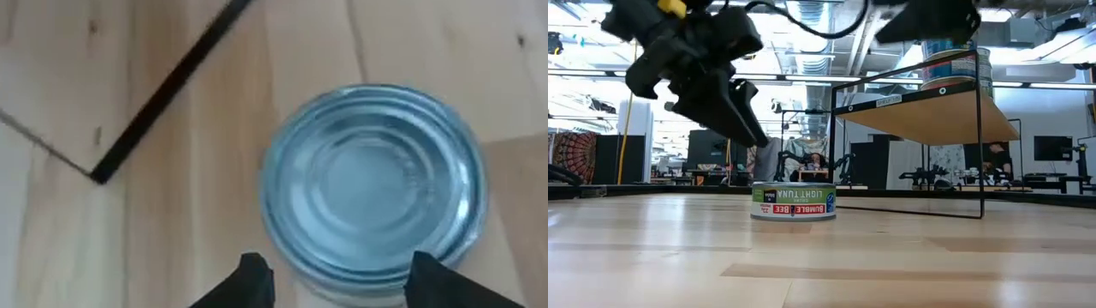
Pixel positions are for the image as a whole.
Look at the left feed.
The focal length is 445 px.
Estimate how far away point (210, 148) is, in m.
0.215
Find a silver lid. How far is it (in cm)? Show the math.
Location: (374, 189)
Opposite edges: (283, 254), (466, 125)
Span in pixels = √((466 − 283)² + (254 − 125)²) = 224 px
Actual span ≈ 8.3 cm
Distance from the camera = focal length × actual span / span in pixels = 445 × 8.3 / 224 = 16.5 cm
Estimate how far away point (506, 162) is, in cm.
18.9
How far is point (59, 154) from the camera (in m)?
0.229
